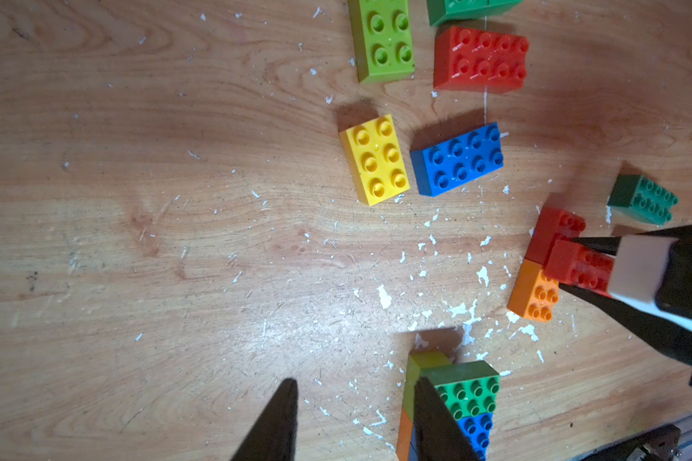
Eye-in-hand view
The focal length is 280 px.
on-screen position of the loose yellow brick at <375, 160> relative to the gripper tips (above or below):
above
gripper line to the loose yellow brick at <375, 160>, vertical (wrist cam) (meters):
0.047 up
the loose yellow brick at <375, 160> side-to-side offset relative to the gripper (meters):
0.012 right
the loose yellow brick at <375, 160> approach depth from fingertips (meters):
0.115
